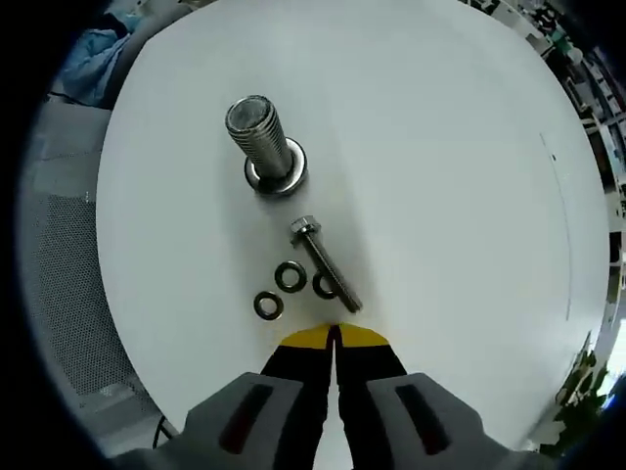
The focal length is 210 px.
Query: How wide must the gripper open to fit around the washer near (286, 266)? I need it in centimeters.
Result: approx. 2.0 cm
Query: what depth is the bolt near (305, 229) at
I need it in centimeters.
Result: approx. 11.8 cm
